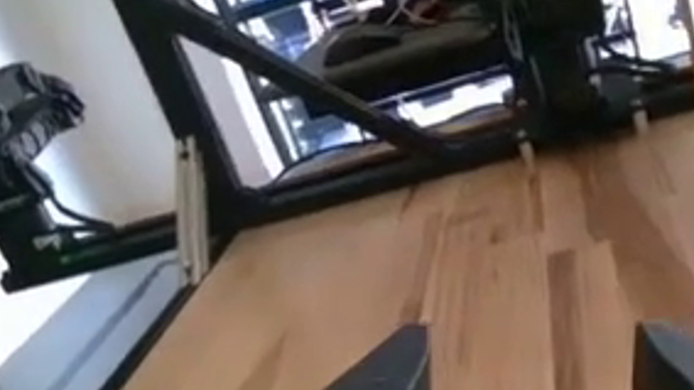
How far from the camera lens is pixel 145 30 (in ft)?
2.584

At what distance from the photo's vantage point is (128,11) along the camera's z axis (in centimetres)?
78.5

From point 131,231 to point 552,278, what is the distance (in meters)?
0.543

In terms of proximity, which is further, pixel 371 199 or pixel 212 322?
pixel 371 199

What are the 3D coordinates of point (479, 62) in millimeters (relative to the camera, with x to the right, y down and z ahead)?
(186, -183, 1093)

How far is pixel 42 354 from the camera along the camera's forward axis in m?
2.961

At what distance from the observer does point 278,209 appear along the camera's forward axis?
827 mm

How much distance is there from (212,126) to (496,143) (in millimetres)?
278

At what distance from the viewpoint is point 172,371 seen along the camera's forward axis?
0.596m

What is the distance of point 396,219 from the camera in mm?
710

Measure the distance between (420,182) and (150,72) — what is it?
0.279m

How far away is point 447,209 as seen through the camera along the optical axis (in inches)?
27.15

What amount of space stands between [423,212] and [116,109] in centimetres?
297.9

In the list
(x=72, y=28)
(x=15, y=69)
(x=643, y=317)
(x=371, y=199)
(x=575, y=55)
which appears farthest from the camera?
(x=72, y=28)

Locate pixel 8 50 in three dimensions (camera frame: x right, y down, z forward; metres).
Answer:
(-1.246, -0.538, 3.187)

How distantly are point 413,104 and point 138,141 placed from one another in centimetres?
258.2

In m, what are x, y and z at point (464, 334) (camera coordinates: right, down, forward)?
(0.074, 0.087, 0.488)

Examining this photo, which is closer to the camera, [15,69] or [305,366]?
[305,366]

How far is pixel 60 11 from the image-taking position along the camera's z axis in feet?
11.037

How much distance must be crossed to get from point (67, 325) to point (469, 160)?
107.36 inches

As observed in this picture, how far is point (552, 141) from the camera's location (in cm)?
73.6

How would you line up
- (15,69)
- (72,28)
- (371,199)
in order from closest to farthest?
1. (371,199)
2. (15,69)
3. (72,28)

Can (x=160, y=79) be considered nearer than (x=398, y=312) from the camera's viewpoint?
No
